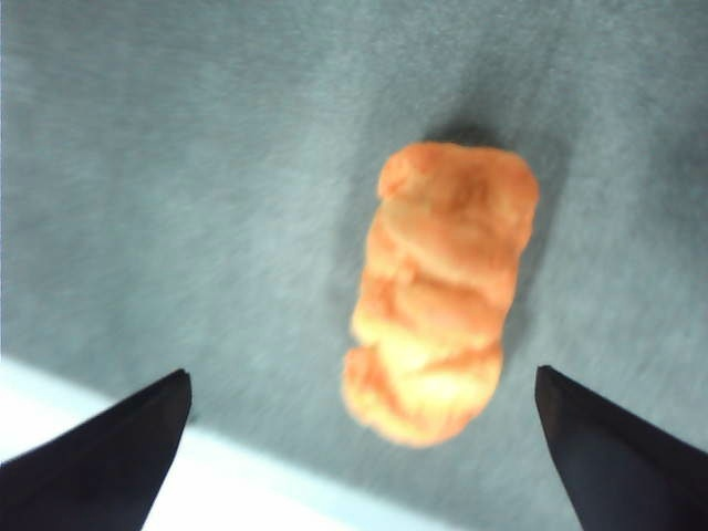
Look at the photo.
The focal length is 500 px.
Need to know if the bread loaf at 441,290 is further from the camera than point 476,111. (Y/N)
N
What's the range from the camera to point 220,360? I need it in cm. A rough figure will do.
~25 centimeters
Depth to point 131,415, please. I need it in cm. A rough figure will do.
~10 centimeters
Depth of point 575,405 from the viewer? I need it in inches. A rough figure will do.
~4 inches
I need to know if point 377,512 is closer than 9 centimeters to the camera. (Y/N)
N
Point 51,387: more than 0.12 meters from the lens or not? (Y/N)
Y
